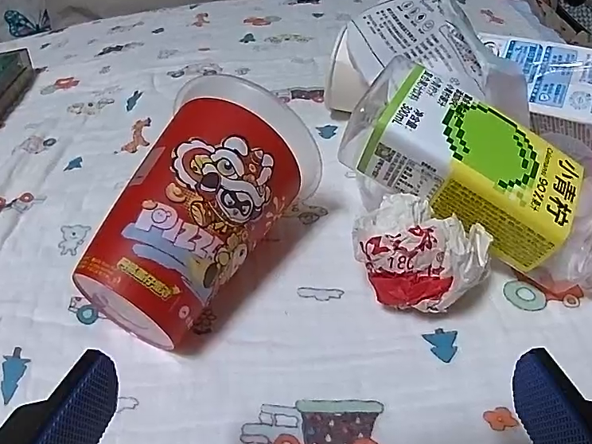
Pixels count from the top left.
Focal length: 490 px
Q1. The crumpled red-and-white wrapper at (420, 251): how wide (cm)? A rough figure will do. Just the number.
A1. 6

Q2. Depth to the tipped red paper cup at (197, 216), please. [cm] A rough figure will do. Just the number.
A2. 20

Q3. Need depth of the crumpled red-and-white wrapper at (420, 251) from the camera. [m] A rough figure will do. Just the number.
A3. 0.20

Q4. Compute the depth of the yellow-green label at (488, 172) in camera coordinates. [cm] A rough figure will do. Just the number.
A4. 20

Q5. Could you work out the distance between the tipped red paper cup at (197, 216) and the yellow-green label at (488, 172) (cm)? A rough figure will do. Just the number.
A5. 13

